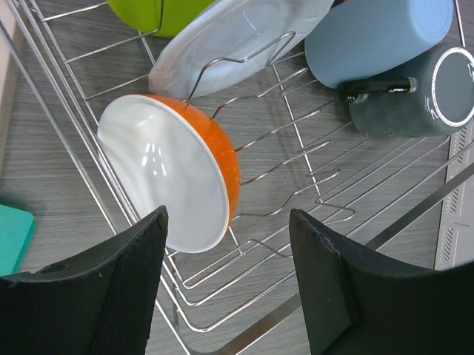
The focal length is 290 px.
the light blue cup at pixel 366,37 horizontal offset from tool tip: 4 inches to the right.
remaining TCP advance to the light blue cup at pixel 366,37: 6 inches.
lateral correction for the bowl at pixel 172,157: Left.
required lateral move for the green plate at pixel 144,15: Left.
